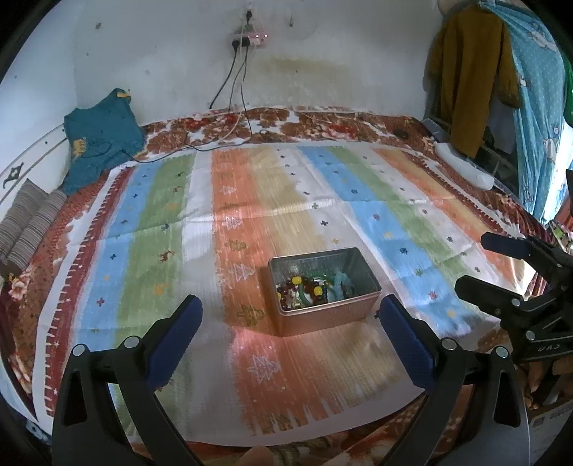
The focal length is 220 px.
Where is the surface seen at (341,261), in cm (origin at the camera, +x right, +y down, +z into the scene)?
(7.9, 3.9, 33.9)

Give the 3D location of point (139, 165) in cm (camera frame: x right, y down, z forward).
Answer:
(-54.4, -25.6, 62.5)

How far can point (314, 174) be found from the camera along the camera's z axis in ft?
2.038

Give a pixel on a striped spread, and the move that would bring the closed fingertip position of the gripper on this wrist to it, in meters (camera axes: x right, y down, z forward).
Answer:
(161, 251), offset (-0.244, -0.006, 0.235)

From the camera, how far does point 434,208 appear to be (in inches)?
22.41

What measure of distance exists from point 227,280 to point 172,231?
180 mm

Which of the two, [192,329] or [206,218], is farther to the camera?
[206,218]

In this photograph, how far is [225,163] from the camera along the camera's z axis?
0.633 metres

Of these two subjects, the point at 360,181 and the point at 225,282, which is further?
the point at 360,181

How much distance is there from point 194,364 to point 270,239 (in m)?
0.264

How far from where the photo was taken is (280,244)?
41.5 cm

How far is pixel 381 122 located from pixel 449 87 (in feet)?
1.701

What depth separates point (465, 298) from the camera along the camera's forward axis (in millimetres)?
108

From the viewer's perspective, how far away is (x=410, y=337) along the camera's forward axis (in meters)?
0.074

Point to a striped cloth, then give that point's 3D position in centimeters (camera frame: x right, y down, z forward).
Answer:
(251, 201), at (-9.2, -8.2, 50.6)

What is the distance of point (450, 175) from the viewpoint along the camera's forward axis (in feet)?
2.615

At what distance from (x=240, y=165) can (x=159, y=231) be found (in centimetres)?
33.1

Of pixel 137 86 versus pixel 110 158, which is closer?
pixel 110 158

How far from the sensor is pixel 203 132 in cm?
80.8
